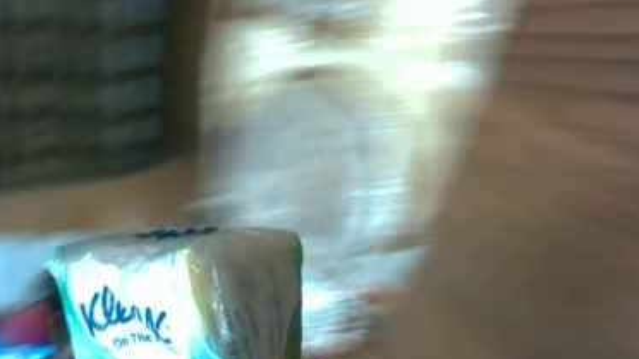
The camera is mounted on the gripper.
1. From the camera, how far is the spot at pixel (457, 270)? Give it in m.
0.185 m.
2. Looking at this photo, would you say the spot at pixel (200, 181) is nearer to the camera than the spot at pixel (337, 258)? Reply YES or NO.
NO.
3. I'm trying to figure out if the spot at pixel (241, 150) or the spot at pixel (476, 351) is closer to the camera. Which?
The spot at pixel (476, 351).
4. Work out how far the spot at pixel (461, 354) is from the camera's viewpoint. Give it in m.
0.186 m.
5. is the camera less than 0.09 m away from the spot at pixel (397, 81)
Reply YES or NO.
NO.
6. Measure the spot at pixel (241, 150) to the spot at pixel (476, 351), straight line. Give it in m.
0.131 m.
